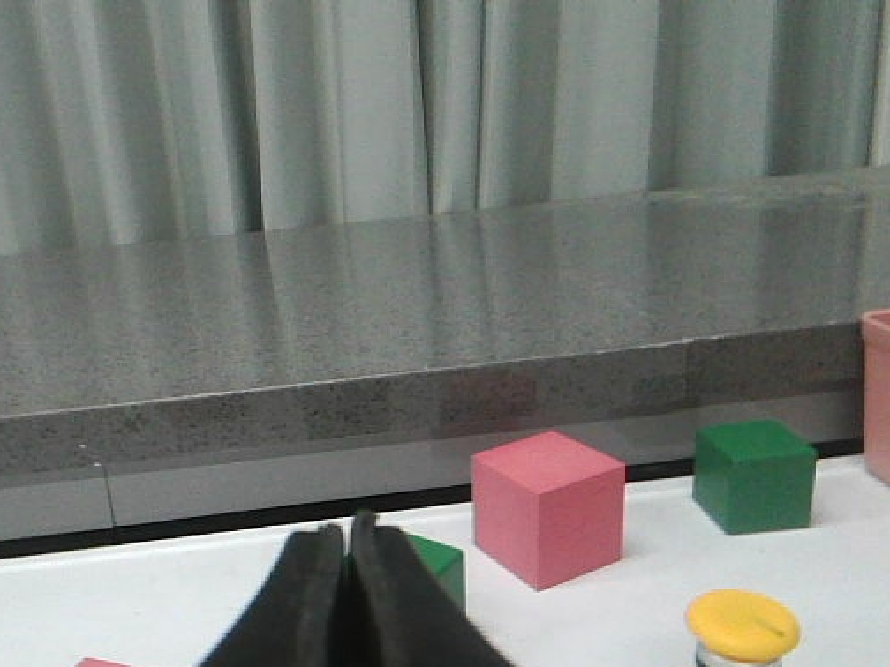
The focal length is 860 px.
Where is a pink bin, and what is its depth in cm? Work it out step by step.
Location: (882, 459)
Edge pixels: (884, 309), (884, 480)
Size in the image = 480 - 309 = 171 px
Real size ~ 10.6 cm
Distance from the camera = focal length * real size / size in the image = 860 * 10.6 / 171 = 53.3 cm
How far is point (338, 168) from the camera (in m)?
1.149
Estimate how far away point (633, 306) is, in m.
0.627
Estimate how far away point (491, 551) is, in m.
0.502
